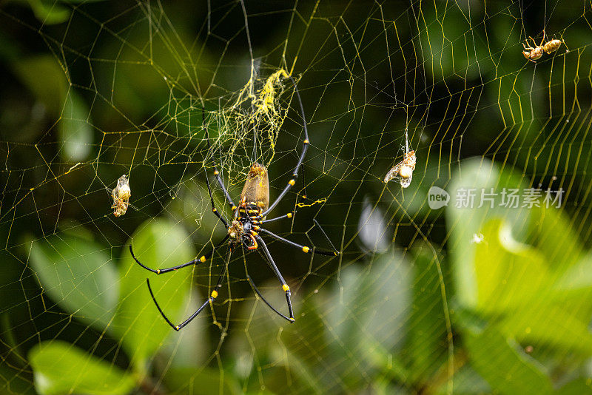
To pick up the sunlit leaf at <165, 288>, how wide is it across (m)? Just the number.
0.056

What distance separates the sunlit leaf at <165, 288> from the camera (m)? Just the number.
0.346

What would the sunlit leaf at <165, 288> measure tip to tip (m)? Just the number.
0.090

